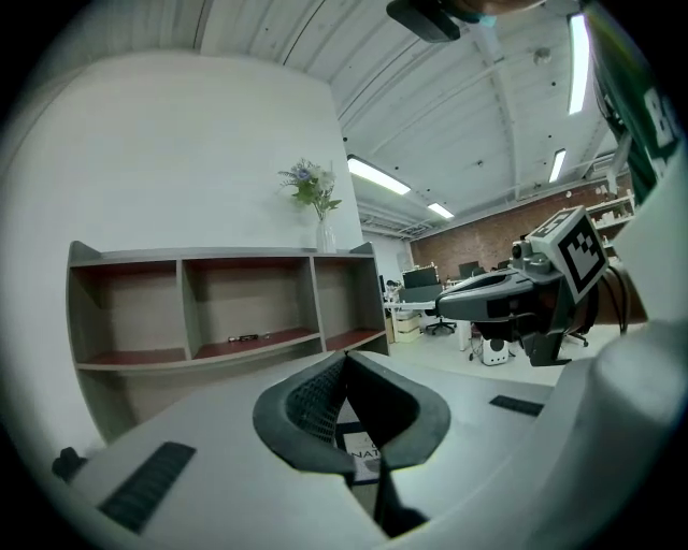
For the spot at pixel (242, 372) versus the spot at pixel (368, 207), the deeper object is the spot at pixel (368, 207).
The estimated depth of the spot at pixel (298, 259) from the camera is 45.1 centimetres.
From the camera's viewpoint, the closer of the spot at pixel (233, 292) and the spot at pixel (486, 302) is the spot at pixel (486, 302).
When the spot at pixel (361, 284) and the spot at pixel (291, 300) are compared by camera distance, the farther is the spot at pixel (361, 284).
